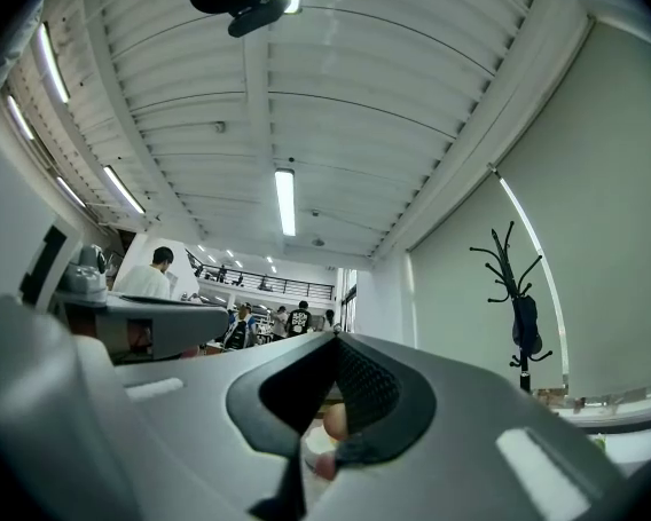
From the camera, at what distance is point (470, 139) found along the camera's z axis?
100.8cm

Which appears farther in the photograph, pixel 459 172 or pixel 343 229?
pixel 343 229

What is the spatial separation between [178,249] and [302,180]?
16.591 feet

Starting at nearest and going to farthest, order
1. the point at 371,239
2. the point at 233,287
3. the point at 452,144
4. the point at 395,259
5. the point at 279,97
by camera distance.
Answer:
the point at 279,97 → the point at 452,144 → the point at 395,259 → the point at 371,239 → the point at 233,287

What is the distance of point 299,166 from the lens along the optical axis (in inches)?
69.34

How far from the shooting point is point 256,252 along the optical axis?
3.460 m

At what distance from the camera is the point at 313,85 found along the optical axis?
3.238 feet

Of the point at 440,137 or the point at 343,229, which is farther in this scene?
the point at 343,229

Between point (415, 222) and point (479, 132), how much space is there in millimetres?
1325

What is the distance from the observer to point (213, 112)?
118.1 cm

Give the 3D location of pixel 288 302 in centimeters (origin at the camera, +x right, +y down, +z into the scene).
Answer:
(-129.0, 147.2, 592.4)

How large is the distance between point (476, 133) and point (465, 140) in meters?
0.125

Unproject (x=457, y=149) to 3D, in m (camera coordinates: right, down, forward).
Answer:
(1.243, -1.036, 1.178)

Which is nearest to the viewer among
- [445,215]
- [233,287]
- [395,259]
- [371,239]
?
[445,215]

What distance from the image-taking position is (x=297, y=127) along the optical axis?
135.1 centimetres

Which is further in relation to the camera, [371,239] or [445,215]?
[371,239]

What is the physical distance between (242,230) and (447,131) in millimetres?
3443

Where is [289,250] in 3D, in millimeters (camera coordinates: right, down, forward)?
(-736, -206, 3502)

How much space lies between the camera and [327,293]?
6.222 meters

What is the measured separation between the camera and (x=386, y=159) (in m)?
1.550

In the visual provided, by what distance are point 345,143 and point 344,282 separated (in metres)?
5.062

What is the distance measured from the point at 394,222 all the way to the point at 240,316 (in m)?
2.693

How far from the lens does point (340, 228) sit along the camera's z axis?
9.093 ft
